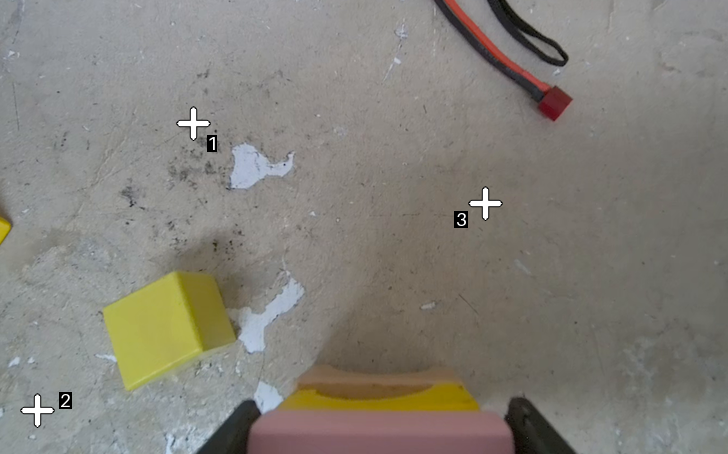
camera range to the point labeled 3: 17 centimetres
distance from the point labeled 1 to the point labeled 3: 15 centimetres
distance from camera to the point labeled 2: 17 centimetres
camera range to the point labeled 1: 18 centimetres
